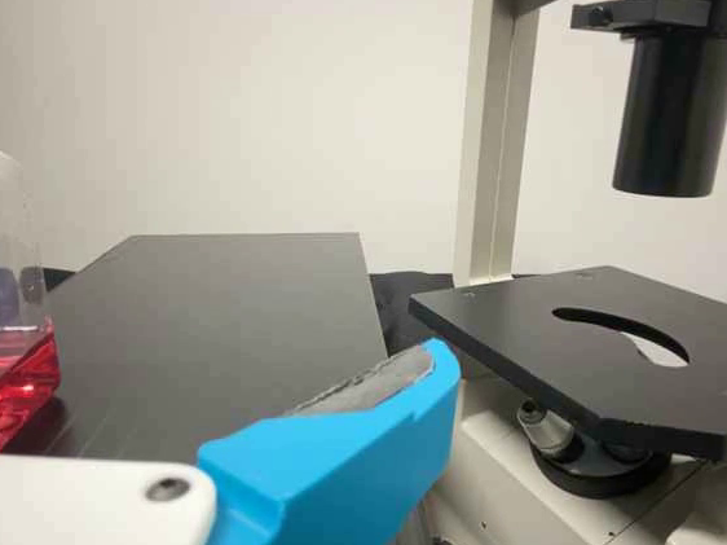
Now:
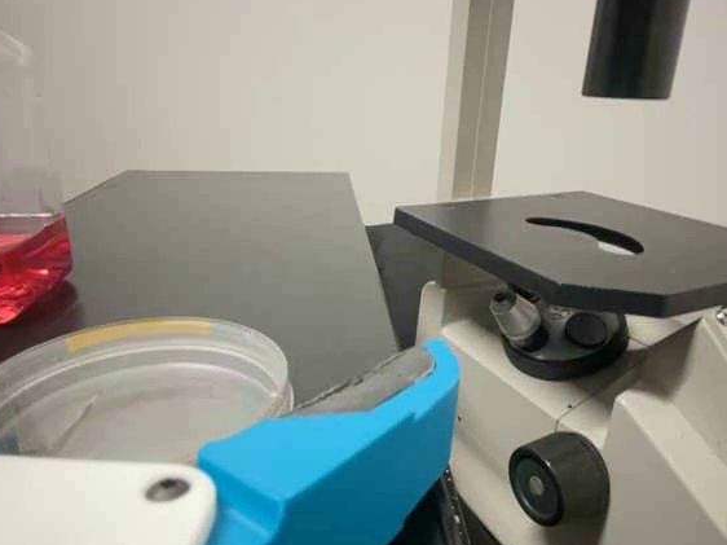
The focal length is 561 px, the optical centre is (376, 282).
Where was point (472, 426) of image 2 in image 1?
[500, 538]
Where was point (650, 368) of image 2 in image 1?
[703, 499]
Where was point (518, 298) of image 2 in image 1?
[549, 413]
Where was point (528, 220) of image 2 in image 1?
[554, 312]
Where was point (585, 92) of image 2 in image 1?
[615, 185]
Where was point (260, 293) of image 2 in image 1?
[263, 410]
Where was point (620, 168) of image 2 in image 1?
[639, 217]
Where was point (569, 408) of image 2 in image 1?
[611, 536]
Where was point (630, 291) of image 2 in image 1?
[682, 429]
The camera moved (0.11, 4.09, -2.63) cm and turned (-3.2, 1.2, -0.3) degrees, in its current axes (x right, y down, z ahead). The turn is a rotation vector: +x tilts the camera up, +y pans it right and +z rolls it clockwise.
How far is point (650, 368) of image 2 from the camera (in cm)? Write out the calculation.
In image 1: (703, 499)
Lens distortion: small
With the camera's turn undone = (703, 499) rotated by (3.2, -1.2, 0.3) degrees = (680, 463)
Shift in y = 463 - 368 = 95 px
Pixels from centre = 463 - 282 = 181 px
Depth = (focal length * move down - pixels from centre * move ahead) / shift = (561 * 4.09 - 181 * (-2.63)) / 95 = (2294.49 - (-476.03)) / 95 = 2770.52 / 95 = 29.2 cm
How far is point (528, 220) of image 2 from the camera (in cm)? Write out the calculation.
In image 1: (554, 312)
Lens distortion: small
With the camera's turn undone = (554, 312) rotated by (3.2, -1.2, 0.3) degrees = (541, 281)
Shift in y = 281 - 220 = 61 px
Pixels from centre = 281 - 282 = -1 px
Depth = (focal length * move down - pixels from centre * move ahead) / shift = (561 * 4.09 - (-1) * (-2.63)) / 61 = (2294.49 - 2.63) / 61 = 2291.86 / 61 = 37.6 cm
